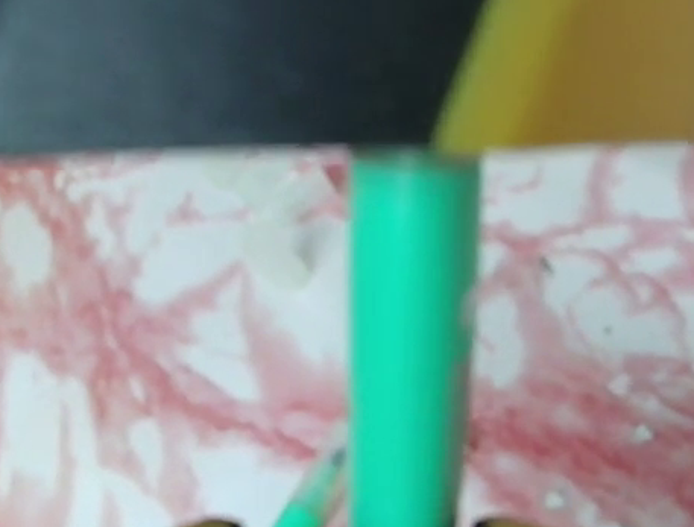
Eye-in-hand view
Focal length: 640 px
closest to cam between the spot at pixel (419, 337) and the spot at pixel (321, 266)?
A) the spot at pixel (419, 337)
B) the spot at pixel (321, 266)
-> A
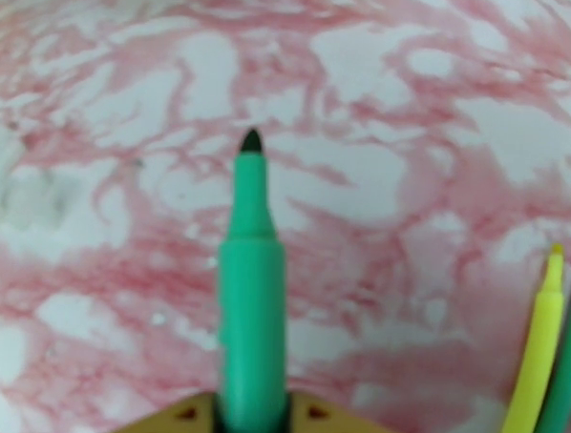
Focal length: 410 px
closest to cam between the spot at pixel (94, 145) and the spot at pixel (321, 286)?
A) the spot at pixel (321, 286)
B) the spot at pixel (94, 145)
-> A
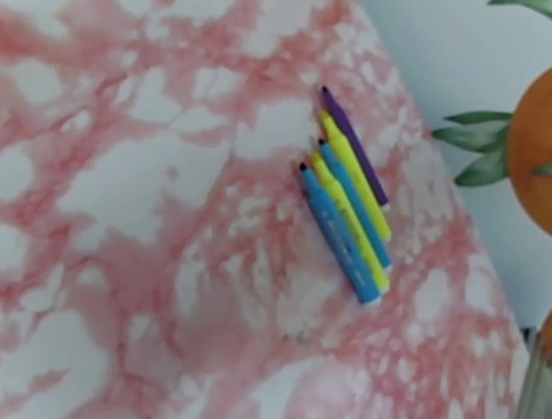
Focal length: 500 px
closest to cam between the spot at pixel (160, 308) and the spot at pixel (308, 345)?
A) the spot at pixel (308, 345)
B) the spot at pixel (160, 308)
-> B
